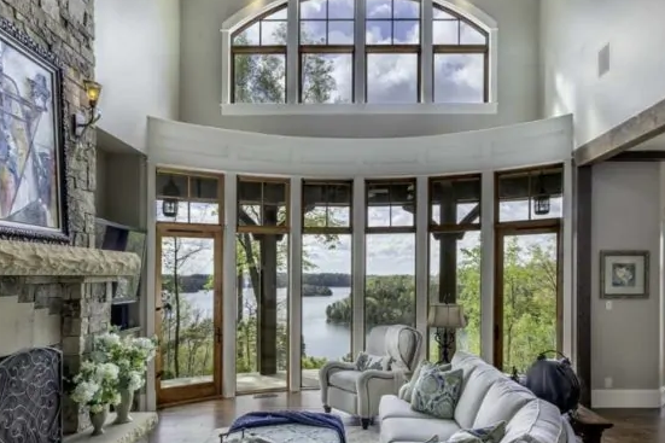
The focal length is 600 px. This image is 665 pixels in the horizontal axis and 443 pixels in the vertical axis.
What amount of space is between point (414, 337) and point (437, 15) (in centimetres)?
457

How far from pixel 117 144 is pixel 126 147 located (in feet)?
0.68

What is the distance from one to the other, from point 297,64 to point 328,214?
6.94ft

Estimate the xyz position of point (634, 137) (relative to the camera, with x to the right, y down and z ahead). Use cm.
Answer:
(262, -73, 507)

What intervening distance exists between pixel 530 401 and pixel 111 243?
13.8 ft

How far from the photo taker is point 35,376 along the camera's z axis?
4196mm

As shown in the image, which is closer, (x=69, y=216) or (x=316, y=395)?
(x=69, y=216)

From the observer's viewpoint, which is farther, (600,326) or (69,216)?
(600,326)

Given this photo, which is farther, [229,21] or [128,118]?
[229,21]

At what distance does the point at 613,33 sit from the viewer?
557cm

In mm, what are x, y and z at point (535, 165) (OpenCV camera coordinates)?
(2446, -670, 7084)

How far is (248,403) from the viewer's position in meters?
7.05

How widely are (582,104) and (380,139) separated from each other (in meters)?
2.59

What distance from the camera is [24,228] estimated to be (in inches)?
152

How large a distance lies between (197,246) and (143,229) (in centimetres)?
81

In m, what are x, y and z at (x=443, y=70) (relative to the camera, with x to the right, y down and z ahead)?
(1.54, -2.09, 8.14)

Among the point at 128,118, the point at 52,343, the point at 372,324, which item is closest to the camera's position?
the point at 52,343

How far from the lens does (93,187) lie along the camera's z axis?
5.09 m

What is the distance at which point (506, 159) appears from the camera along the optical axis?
23.9ft

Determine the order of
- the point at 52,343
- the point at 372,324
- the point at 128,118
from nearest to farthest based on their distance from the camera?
the point at 52,343 → the point at 128,118 → the point at 372,324

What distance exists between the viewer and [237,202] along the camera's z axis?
25.1 ft

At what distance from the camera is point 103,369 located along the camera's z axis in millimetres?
4605

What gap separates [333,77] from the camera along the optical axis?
8215 millimetres
